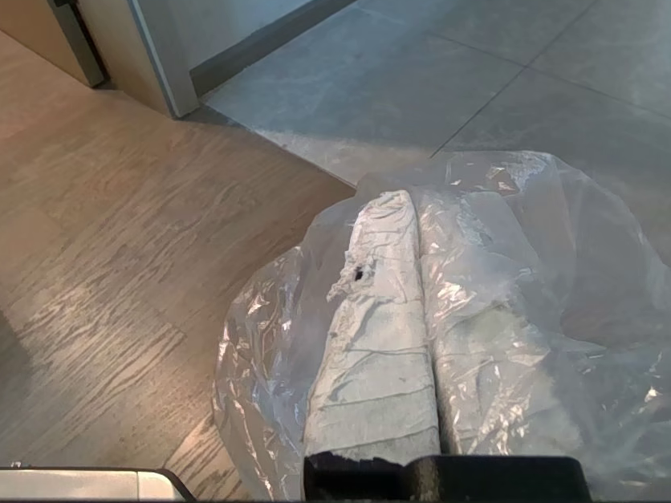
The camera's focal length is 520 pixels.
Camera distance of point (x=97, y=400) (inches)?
33.3 in
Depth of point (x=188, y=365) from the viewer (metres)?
0.870 m
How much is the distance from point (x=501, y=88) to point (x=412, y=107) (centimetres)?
24.0 cm
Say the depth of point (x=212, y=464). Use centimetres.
76.8 cm
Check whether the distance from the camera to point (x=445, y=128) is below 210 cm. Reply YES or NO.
YES
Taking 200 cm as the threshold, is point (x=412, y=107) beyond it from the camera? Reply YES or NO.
NO
